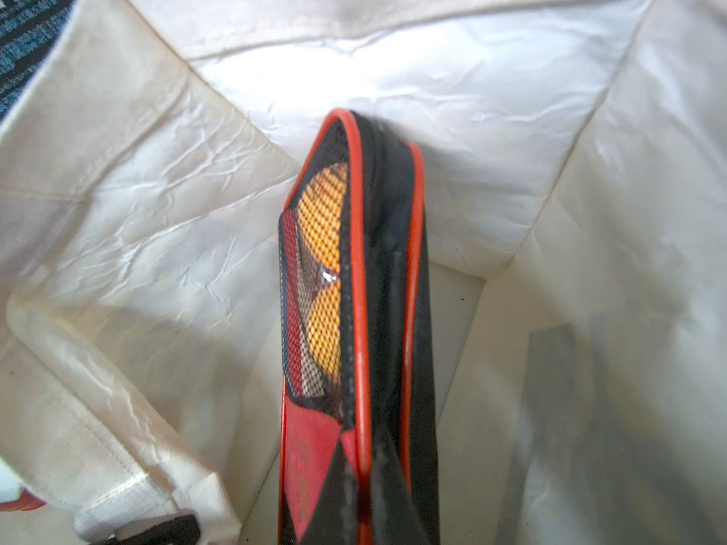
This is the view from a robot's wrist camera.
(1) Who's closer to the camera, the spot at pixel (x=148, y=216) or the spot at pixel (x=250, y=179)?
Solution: spot at pixel (x=148, y=216)
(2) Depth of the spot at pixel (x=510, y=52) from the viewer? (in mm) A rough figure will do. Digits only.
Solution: 92
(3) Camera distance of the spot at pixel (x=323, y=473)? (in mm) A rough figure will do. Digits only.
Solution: 93
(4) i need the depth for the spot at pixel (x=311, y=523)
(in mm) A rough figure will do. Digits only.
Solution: 62
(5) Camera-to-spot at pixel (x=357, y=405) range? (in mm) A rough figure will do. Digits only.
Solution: 73
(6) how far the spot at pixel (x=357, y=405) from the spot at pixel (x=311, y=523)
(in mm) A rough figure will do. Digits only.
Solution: 23
